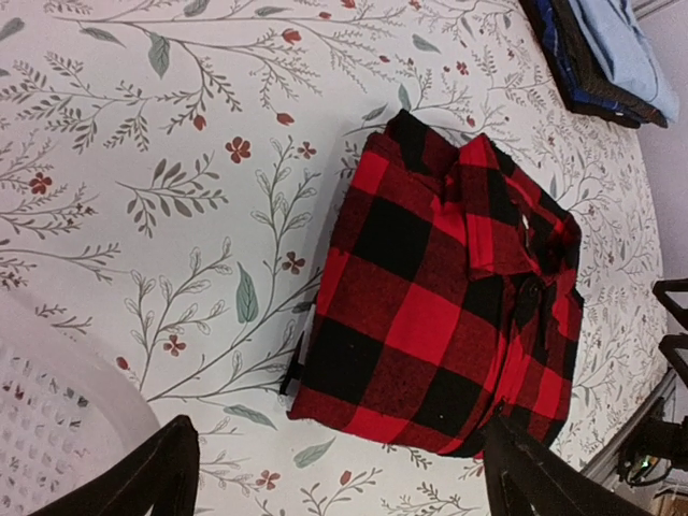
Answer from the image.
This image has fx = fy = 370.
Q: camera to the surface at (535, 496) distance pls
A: About 2.4 in from the camera.
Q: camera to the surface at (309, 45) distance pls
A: About 9.8 in from the camera.
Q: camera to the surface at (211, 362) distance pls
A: About 7.7 in from the camera.
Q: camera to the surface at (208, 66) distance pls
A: About 8.4 in from the camera.
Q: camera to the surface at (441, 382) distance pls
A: About 8.1 in from the camera.
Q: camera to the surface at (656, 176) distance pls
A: About 20.7 in from the camera.
